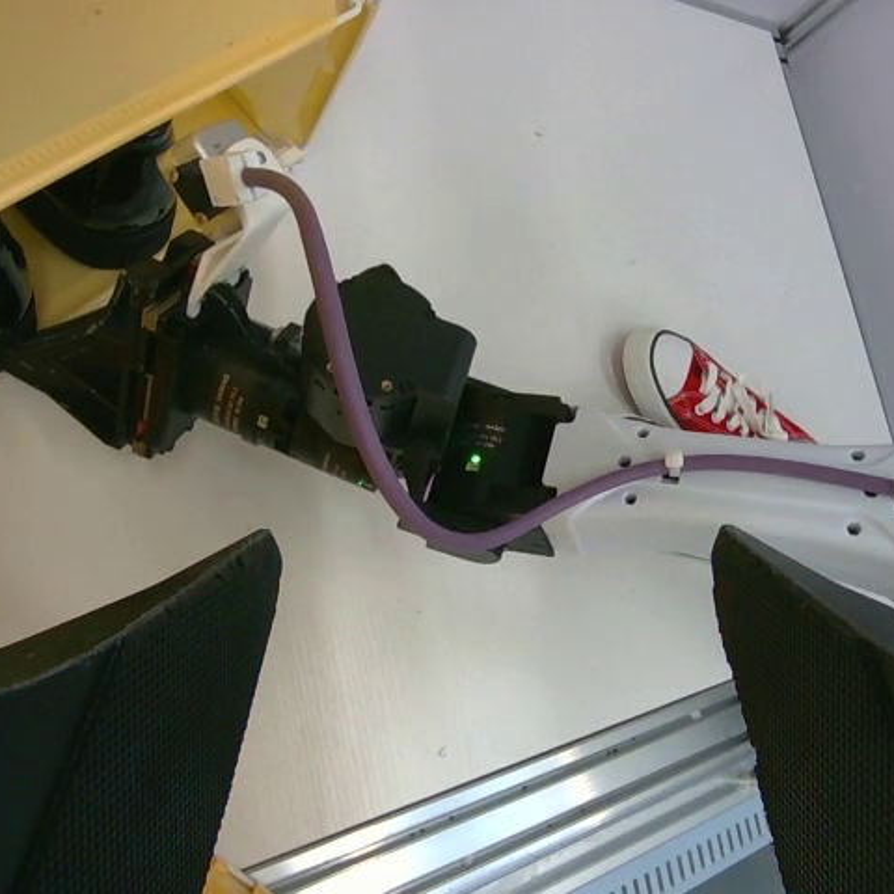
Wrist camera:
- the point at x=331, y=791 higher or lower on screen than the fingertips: lower
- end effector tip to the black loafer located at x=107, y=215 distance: 353 mm
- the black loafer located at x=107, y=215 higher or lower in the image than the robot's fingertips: higher
